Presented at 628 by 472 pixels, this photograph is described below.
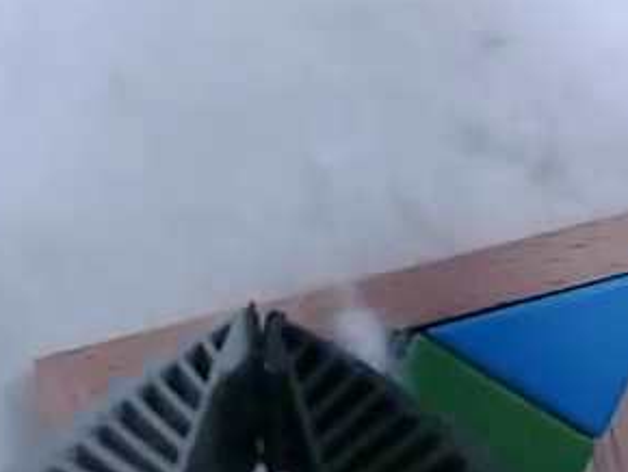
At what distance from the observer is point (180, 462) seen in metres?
0.104

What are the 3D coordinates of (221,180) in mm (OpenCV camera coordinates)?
(-15, -9, 160)

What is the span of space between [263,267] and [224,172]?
17 mm

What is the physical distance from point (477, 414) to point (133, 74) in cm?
7.7

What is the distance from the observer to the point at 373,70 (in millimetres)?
166

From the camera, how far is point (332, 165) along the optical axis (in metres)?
0.164

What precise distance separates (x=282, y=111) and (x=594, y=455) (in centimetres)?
7.5

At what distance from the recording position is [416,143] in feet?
0.546

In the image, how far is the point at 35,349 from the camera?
0.152 metres

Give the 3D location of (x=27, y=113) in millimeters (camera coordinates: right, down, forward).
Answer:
(-46, -20, 156)

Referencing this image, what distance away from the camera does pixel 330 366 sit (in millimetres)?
122

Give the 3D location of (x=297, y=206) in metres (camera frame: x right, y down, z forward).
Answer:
(-0.003, -0.005, 0.162)

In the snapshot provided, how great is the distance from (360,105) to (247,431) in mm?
64

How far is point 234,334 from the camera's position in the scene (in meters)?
0.128

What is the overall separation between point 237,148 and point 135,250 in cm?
2.3

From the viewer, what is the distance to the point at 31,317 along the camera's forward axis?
5.99 inches

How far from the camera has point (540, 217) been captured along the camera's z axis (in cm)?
16.9
